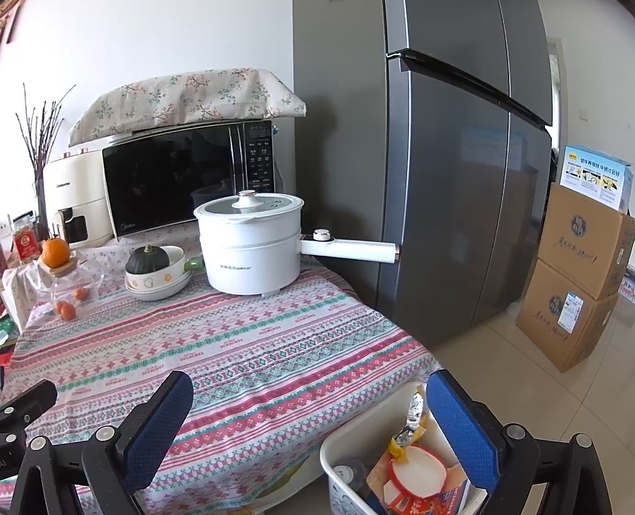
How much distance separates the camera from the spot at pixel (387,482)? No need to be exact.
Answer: 32 cm
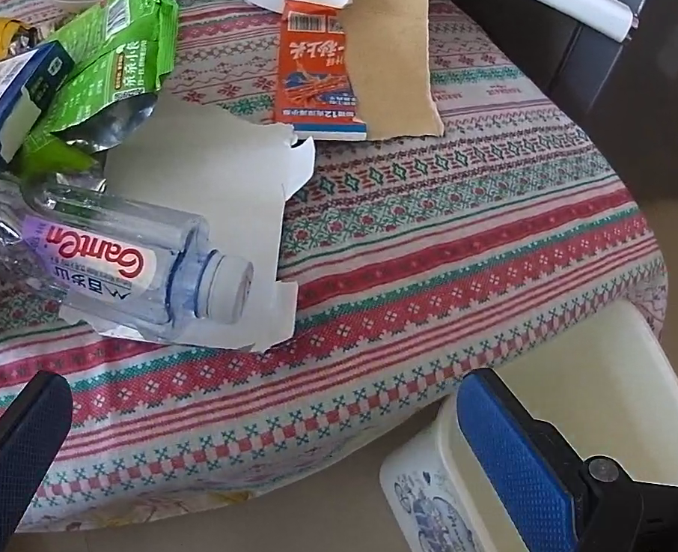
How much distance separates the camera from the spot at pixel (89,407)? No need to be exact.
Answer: 20 cm
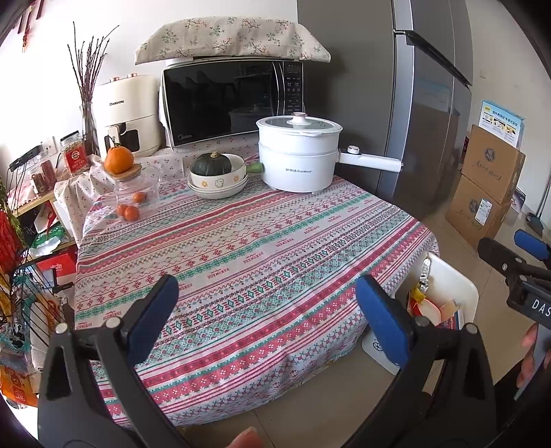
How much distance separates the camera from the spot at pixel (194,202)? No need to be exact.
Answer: 55 cm
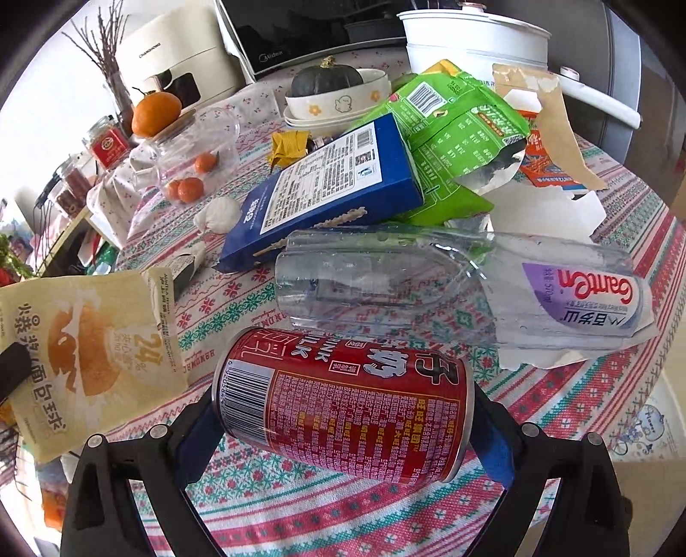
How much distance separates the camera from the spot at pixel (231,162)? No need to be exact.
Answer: 37 cm
